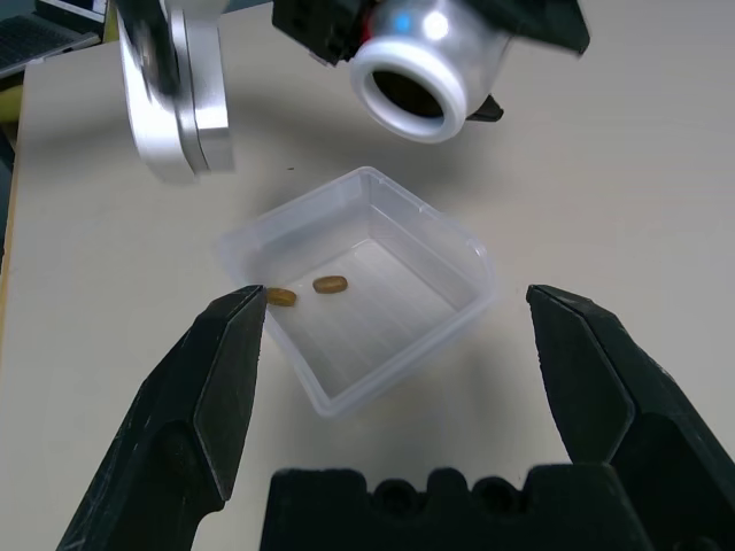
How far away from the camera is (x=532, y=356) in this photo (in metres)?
0.211

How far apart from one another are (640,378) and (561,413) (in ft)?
0.081

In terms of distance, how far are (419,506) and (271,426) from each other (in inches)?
5.93

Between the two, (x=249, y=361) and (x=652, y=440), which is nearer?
(x=652, y=440)

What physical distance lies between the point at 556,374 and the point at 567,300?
0.018m

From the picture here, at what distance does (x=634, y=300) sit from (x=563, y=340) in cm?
14.9

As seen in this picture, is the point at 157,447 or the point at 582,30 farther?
the point at 582,30

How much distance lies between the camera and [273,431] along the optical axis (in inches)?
7.77

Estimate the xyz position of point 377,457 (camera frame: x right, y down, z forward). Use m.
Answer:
(0.007, 0.074, 0.185)

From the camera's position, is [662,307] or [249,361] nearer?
[249,361]

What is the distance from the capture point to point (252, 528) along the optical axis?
0.174 m

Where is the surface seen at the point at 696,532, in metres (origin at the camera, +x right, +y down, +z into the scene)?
(0.049, 0.038, 0.066)

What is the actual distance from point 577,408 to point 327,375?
135 mm

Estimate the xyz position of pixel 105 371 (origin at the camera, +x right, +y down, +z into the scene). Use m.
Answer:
(-0.123, 0.046, 0.218)

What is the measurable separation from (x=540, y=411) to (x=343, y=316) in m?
0.102

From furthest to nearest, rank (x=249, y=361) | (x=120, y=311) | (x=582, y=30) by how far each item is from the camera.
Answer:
(x=120, y=311)
(x=582, y=30)
(x=249, y=361)

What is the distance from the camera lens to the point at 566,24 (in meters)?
0.167

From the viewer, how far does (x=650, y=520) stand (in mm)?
75

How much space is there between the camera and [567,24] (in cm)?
16.7

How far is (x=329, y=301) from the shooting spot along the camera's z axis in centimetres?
24.3

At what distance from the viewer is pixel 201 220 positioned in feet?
0.969

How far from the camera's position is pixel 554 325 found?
0.358 feet

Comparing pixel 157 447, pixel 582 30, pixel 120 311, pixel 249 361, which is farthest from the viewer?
pixel 120 311
